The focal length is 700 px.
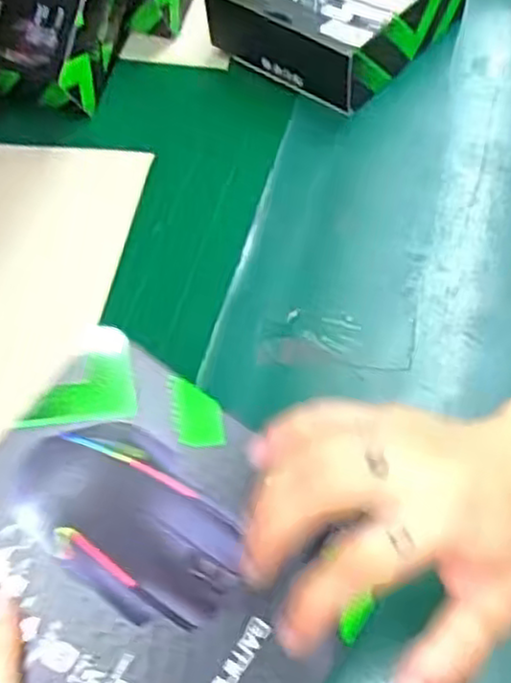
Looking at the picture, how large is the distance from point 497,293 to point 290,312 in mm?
150

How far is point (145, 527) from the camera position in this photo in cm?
31.8

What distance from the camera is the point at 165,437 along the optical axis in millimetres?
333

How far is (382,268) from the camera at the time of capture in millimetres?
514

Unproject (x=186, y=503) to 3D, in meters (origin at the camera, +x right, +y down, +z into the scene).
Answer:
(-0.032, 0.076, 0.325)

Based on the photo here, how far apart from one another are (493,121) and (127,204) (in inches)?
12.57

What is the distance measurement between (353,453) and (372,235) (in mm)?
301

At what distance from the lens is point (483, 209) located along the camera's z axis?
0.546 m

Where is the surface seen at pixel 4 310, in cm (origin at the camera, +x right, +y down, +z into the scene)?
(-20.1, -2.2, 59.8)

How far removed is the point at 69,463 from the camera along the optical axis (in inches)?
12.64

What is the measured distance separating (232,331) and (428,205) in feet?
0.612

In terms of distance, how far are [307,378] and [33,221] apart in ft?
0.983

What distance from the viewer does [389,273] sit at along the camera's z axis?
0.509 metres

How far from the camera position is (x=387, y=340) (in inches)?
18.71

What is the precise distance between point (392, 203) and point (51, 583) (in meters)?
0.382

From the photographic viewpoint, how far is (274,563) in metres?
0.261

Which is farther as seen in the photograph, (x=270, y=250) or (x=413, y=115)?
(x=413, y=115)

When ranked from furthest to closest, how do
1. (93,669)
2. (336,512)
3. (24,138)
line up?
(24,138)
(93,669)
(336,512)

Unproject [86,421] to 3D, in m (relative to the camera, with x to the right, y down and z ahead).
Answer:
(-0.077, 0.038, 0.329)

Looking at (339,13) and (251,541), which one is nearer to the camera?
(251,541)

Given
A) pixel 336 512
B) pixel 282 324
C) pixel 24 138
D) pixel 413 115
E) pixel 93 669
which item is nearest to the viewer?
pixel 336 512

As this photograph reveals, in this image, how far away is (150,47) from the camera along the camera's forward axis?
73.1cm

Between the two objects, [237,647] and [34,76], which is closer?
[237,647]
